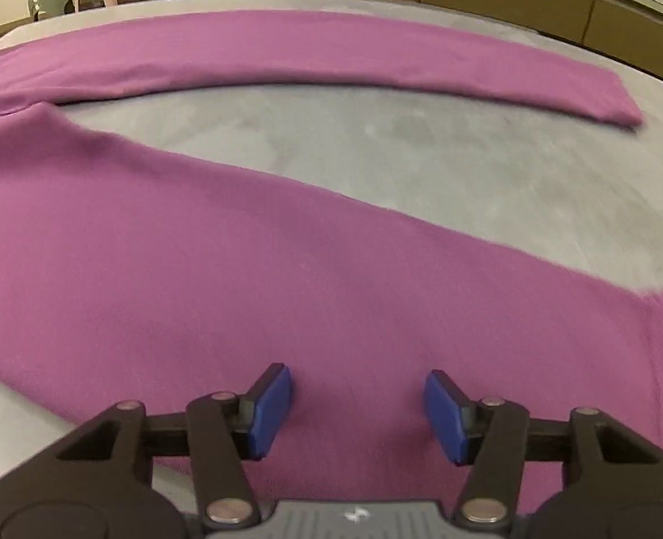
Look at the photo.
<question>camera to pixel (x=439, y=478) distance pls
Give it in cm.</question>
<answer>Estimated at 12.8 centimetres.</answer>
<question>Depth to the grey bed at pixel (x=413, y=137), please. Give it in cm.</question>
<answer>Approximately 26.6 centimetres.</answer>
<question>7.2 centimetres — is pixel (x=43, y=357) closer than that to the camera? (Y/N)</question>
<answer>N</answer>
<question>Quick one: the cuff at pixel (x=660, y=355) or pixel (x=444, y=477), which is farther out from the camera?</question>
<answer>The cuff at pixel (x=660, y=355), by depth.</answer>
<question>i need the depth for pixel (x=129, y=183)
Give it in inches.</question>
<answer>Approximately 9.4 inches.</answer>
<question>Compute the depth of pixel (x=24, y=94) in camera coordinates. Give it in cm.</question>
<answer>It's 33.8 centimetres away.</answer>
